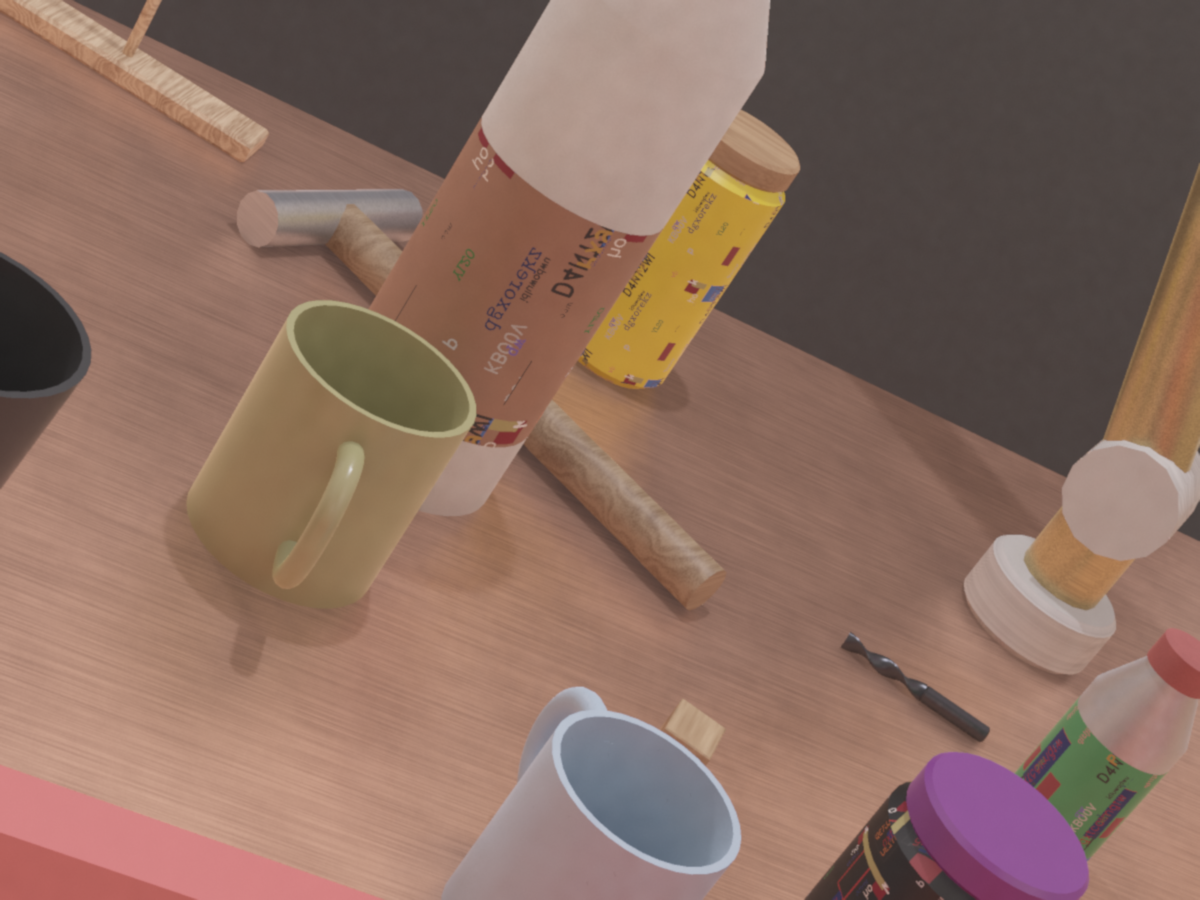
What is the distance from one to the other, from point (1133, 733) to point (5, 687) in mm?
476

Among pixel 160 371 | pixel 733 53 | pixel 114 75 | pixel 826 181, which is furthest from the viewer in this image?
pixel 826 181

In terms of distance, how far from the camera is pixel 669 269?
1109 mm

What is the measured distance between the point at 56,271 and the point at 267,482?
0.19 meters

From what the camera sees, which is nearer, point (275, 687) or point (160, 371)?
point (275, 687)

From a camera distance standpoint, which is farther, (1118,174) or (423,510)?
(1118,174)

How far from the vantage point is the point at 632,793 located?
0.77 m

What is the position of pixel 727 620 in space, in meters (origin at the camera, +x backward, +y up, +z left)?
(-1.013, -0.079, -0.059)

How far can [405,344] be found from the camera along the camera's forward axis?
870 millimetres

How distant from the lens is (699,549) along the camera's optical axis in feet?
3.27

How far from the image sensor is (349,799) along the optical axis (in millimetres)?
768

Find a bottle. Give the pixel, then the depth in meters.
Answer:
(1119,739), 0.939 meters

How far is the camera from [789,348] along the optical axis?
1.32 meters

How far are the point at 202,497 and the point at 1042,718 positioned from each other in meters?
0.47

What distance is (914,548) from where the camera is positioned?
1.19 m

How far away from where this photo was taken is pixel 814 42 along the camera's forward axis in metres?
1.50

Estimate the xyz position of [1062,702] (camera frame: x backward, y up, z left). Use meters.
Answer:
(-1.132, -0.130, -0.238)

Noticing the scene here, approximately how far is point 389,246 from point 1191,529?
0.91 meters
